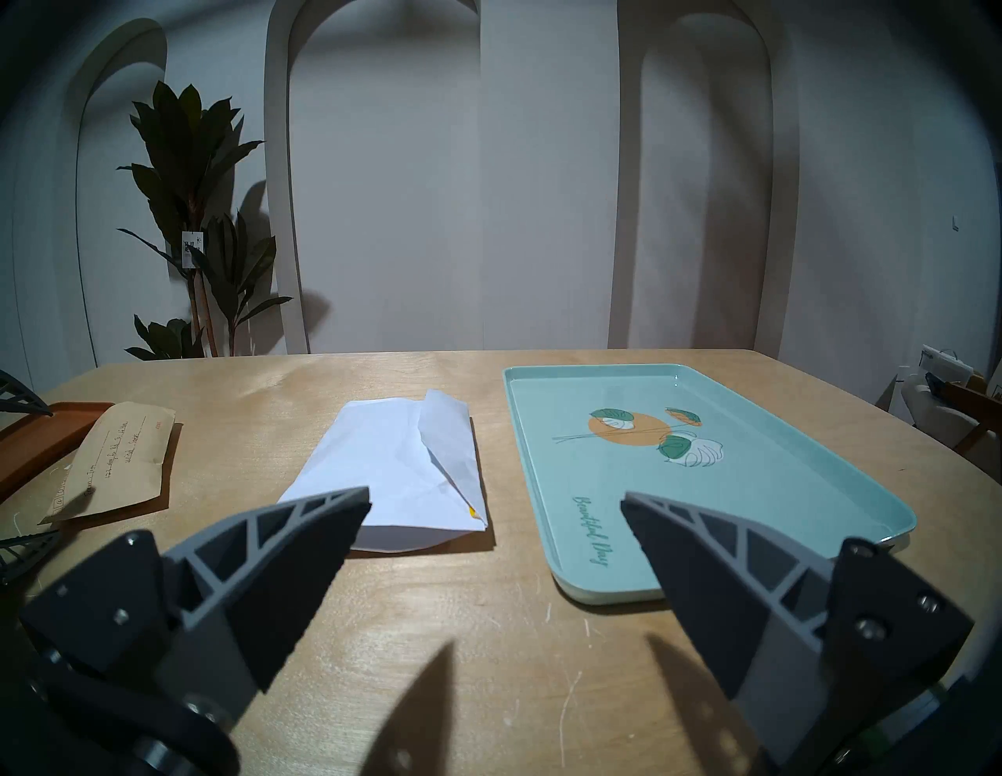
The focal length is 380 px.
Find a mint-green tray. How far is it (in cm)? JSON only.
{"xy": [676, 435], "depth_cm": 32.3}
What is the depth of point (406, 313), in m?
1.643
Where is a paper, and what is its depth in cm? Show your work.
Pixel: (408, 448)
Edge pixels: (287, 489), (476, 462)
Span in pixels = sqrt((476 - 287)^2 + (489 - 462)^2) = 191 px
Physical span: about 12.0 cm
Distance from the camera = focal length * physical span / span in pixels = 380 * 12.0 / 191 = 23.9 cm
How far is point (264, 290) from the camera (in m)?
1.386
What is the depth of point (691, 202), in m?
1.544
